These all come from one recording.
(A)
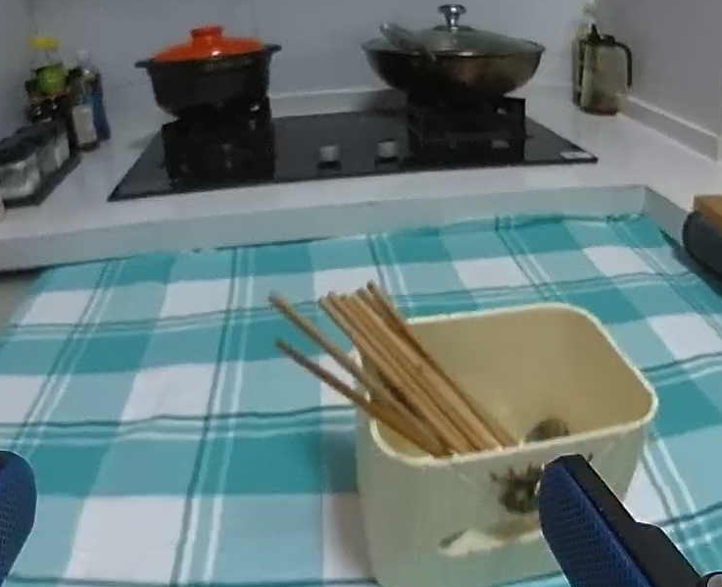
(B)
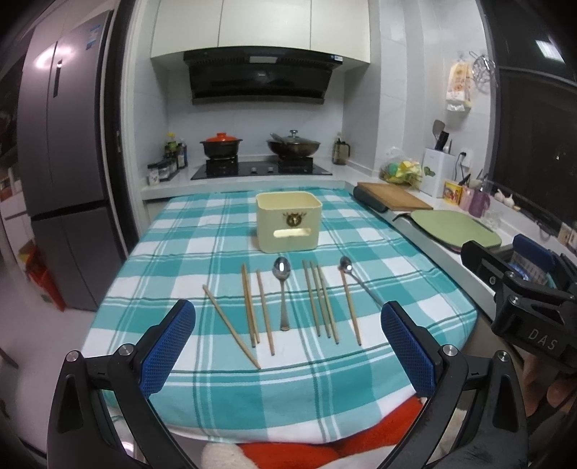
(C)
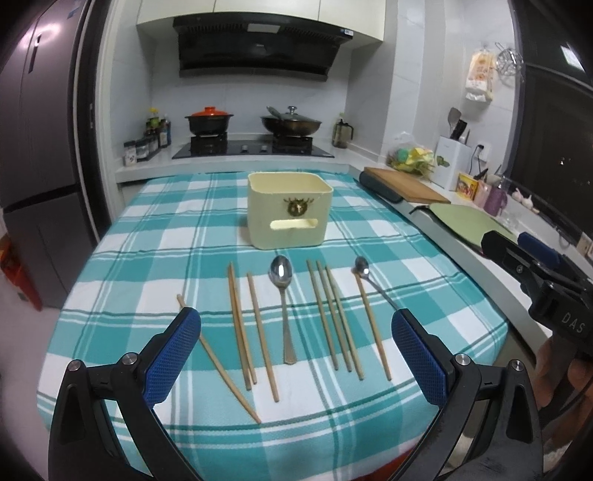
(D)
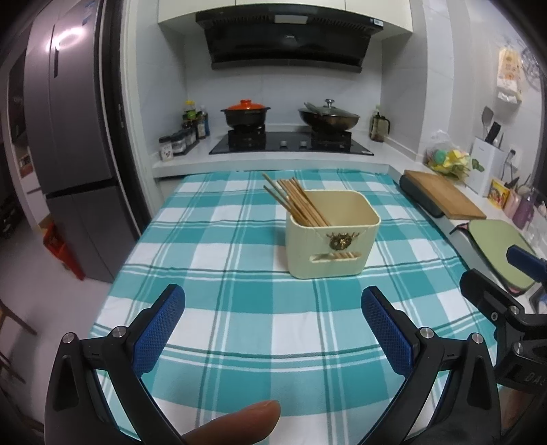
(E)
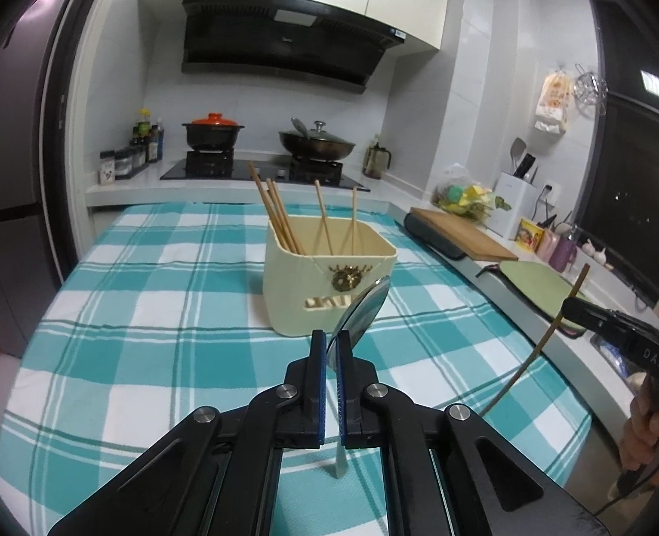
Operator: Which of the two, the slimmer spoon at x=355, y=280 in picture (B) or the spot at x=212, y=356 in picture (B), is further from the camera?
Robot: I'd go with the slimmer spoon at x=355, y=280 in picture (B).
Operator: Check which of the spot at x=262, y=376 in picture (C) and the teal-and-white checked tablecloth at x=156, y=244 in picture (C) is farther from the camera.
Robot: The more distant is the teal-and-white checked tablecloth at x=156, y=244 in picture (C).
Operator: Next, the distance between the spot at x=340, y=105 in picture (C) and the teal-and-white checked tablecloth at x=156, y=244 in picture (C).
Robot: roughly 1.423 m
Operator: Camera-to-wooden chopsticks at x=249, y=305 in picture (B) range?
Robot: Approximately 0.412 m.
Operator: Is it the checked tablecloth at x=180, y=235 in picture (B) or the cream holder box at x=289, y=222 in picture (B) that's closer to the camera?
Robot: Pretty sure it's the cream holder box.
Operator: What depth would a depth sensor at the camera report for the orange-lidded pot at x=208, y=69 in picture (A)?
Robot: The orange-lidded pot at x=208, y=69 in picture (A) sits about 0.881 m away.
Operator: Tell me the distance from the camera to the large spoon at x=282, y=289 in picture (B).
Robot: 0.455 m.
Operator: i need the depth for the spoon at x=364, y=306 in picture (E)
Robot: It's roughly 0.135 m from the lens.
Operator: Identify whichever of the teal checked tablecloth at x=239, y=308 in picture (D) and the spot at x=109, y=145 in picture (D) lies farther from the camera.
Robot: Farther: the spot at x=109, y=145 in picture (D)
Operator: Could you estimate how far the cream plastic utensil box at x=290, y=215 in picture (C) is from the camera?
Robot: 0.430 m from the camera.
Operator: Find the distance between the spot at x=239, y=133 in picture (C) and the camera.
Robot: I'd estimate 1.284 m.
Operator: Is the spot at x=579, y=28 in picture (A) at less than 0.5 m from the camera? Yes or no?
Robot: no
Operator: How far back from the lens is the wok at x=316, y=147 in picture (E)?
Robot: Looks like 0.910 m.
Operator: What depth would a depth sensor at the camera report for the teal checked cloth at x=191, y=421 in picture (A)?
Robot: Approximately 0.485 m.
